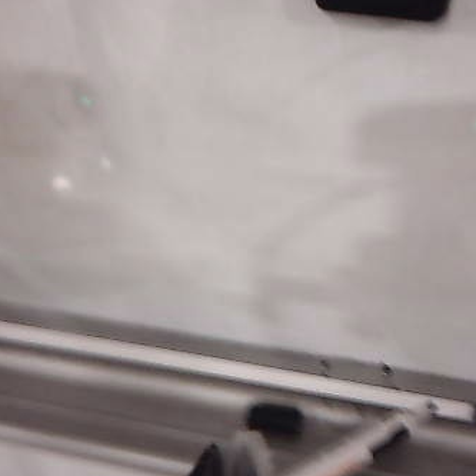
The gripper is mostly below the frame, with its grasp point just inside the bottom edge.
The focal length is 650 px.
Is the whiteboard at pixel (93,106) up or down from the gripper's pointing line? down
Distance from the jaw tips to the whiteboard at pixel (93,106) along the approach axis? 241 mm
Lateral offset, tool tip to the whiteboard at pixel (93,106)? left by 89 mm
